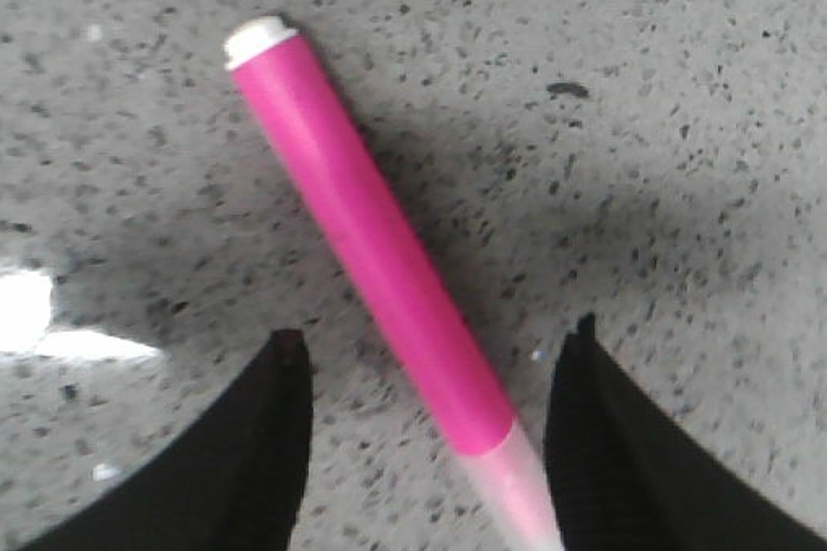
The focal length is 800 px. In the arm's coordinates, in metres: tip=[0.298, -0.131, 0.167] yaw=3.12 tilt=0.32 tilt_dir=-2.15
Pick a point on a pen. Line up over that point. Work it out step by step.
Pen: pixel (356, 228)
Going straight down, the gripper lands at: (392, 308)
Error right in the image ≈ -0.007 m
Error up in the image ≈ 0.017 m
Image right, in the arm's axes = (cos(yaw), sin(yaw)) = (cos(3.12), sin(3.12)) = (-1.000, 0.022)
Image up, in the arm's axes = (-sin(yaw), cos(yaw)) = (-0.022, -1.000)
Move = error right × image right + error up × image up = -0.007 × (-1.000, 0.022) + 0.017 × (-0.022, -1.000) = (0.007, -0.017) m
Target = tip + move = (0.298, -0.131) + (0.007, -0.017) = (0.305, -0.148) m
Length of the move = √(0.007² + (-0.017)²) = 0.018 m
Lined up before the move (within 0.02 m)? 0.018 < 0.02, so yes
